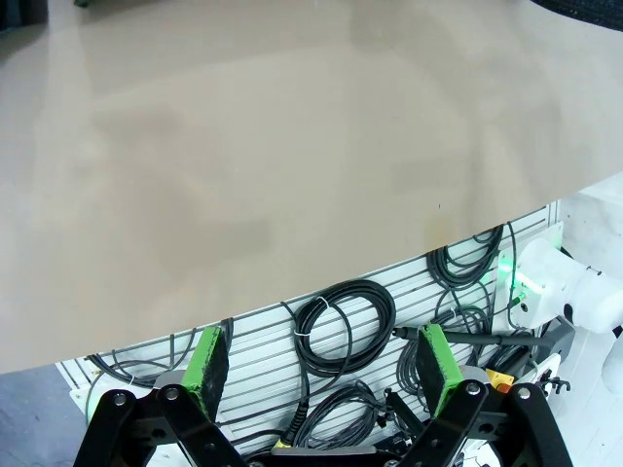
**Question:** Give me the range from the camera to the point at [24, 281].
a: 26.3 cm
b: 17.3 cm
**Answer:** a

**Question:** Looking at this photo, what's the depth of the point at [293, 322]?
a: 36.4 cm
b: 53.5 cm
**Answer:** b

**Question:** I need to know which is nearer the camera, the point at [425, 222] or the point at [237, 48].
a: the point at [237, 48]
b: the point at [425, 222]
**Answer:** a

**Question:** Which one is deeper in the image, the point at [420, 115] or the point at [193, 342]?
a: the point at [420, 115]
b: the point at [193, 342]
**Answer:** b

**Question:** i need the depth for the point at [520, 74]
a: 15.7 cm
b: 23.7 cm
c: 35.8 cm
d: 54.2 cm
**Answer:** c

